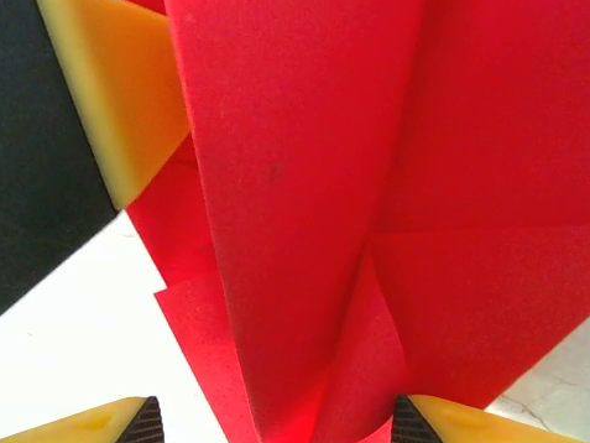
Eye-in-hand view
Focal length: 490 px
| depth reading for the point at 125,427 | 73 millimeters |
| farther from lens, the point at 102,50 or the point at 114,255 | the point at 114,255 |
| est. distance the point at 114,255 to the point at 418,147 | 95 millimeters |
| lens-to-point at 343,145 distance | 79 millimeters |
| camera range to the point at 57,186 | 71 millimeters |
